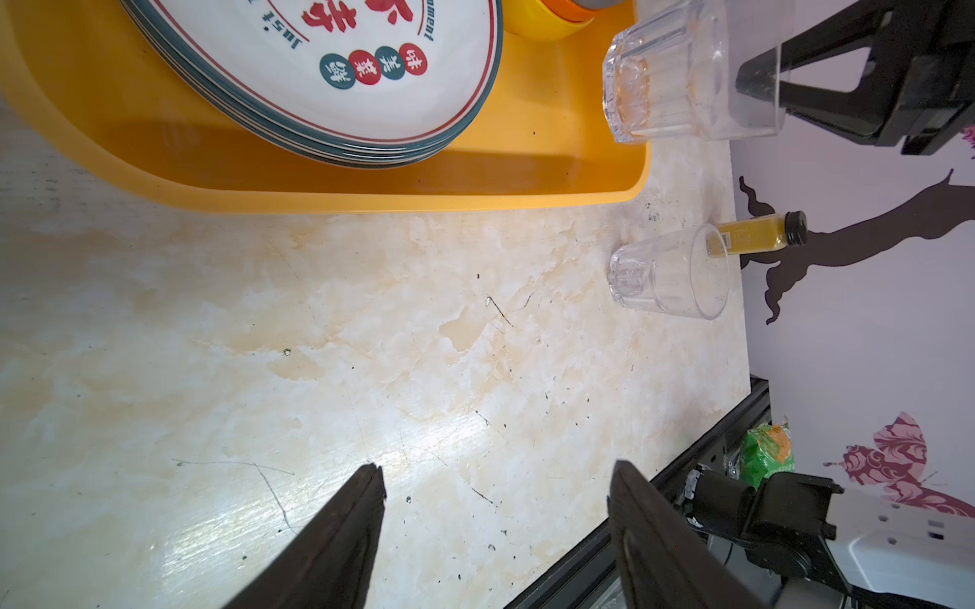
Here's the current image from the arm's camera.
<question>Panning which way, right or left, would be a mistake if you want the yellow bin located at (160, 142) centred in the shot?
A: left B: right</question>
<answer>B</answer>
<question>Scanning this image right to left, as in Arabic, would you reach the yellow bin located at (160, 142) after or before the centre?
A: after B: before</question>
<answer>A</answer>
